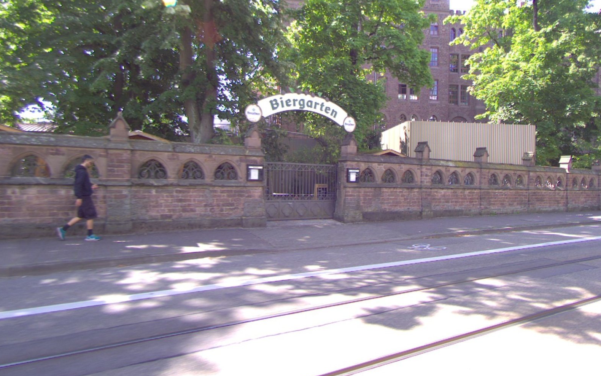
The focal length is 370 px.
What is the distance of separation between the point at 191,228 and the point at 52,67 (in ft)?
25.5

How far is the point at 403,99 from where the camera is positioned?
3980 centimetres

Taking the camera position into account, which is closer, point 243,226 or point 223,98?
point 243,226

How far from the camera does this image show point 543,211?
1688cm

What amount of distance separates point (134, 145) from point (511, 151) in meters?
19.2

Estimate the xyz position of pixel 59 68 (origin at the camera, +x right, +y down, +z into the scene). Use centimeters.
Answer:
(-814, -390, 1292)

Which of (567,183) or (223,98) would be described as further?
(567,183)

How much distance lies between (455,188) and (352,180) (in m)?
5.32

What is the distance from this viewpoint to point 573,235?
10.5 meters

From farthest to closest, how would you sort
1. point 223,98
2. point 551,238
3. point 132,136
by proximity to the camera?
point 223,98 → point 132,136 → point 551,238

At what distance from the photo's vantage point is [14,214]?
849cm

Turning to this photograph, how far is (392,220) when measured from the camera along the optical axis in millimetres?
12644

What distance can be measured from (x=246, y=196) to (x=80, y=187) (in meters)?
4.13

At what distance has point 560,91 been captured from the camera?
70.6 feet

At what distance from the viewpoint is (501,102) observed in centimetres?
2815

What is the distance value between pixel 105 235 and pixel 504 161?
1629cm

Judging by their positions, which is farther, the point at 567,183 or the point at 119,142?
the point at 567,183

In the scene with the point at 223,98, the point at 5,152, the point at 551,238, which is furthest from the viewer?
the point at 223,98

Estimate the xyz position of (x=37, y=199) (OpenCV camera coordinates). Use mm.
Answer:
(-5919, 257, 8688)

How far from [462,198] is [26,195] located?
14.7m

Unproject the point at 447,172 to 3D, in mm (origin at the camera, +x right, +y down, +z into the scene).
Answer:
(6069, -622, 15228)

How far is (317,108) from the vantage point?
1223cm

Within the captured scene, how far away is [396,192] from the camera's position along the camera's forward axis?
45.2 feet
